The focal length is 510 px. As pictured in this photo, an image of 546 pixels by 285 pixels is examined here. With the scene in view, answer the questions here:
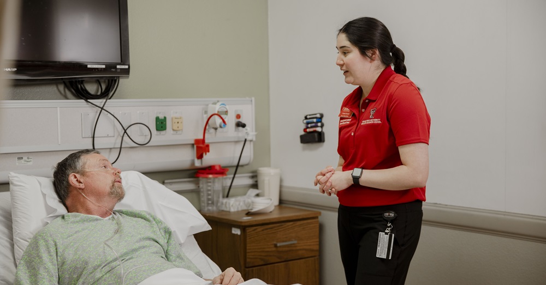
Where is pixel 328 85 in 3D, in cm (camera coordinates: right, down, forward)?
(32, -33, 298)

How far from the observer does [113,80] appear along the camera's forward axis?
2.73 metres

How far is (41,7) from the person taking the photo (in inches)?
95.2

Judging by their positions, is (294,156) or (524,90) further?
(294,156)

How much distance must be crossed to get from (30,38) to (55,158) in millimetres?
585

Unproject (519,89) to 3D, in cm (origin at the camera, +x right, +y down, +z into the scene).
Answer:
(101, -22, 212)

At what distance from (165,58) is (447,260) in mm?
1852

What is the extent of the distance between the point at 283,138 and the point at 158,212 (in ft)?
3.89

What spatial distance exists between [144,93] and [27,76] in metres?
0.65

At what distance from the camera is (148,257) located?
1896mm

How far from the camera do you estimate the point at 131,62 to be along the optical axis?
283cm

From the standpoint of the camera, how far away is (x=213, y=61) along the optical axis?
313 cm

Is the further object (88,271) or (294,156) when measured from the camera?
(294,156)

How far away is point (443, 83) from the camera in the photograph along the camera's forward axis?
2.40m

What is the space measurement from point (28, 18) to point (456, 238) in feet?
7.28

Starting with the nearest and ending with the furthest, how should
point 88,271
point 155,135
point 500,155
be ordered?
1. point 88,271
2. point 500,155
3. point 155,135

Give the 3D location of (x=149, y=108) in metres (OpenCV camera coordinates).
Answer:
(-0.67, -0.19, 2.80)

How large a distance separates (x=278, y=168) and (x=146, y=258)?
1.51 meters

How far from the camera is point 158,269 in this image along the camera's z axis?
1.82 metres

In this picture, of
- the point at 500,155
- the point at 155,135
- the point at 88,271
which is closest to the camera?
the point at 88,271

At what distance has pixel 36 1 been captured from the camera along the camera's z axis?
2406 millimetres

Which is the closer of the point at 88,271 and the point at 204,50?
the point at 88,271

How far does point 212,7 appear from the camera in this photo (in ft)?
10.2
